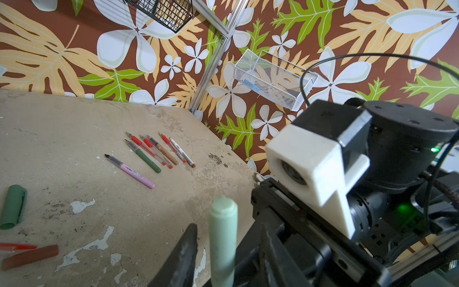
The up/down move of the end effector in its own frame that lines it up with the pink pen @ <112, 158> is 3.8 inches down.
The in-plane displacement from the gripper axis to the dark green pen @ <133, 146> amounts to 9.4 inches to the left and 4.0 inches down.
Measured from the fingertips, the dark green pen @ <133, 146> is 15.4 inches away.
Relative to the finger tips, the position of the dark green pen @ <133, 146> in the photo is higher.
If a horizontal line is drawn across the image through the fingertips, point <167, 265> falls below it.
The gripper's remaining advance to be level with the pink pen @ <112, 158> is 8.9 inches.
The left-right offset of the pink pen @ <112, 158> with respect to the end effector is 9.7 inches to the left.
